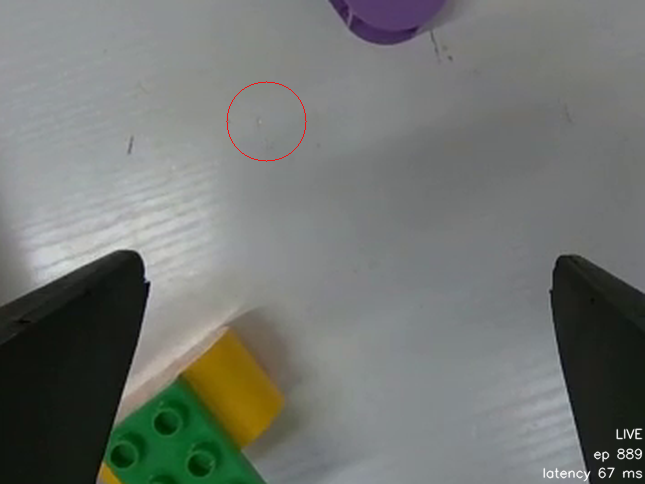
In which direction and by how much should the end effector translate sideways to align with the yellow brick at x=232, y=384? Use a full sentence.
Centering the tool tip on the yellow brick at x=232, y=384 calls for a sideways translation of 39mm to the left.

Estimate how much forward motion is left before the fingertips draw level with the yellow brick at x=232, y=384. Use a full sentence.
Along where the gripper points, the separation between its tips and the yellow brick at x=232, y=384 is 14mm.

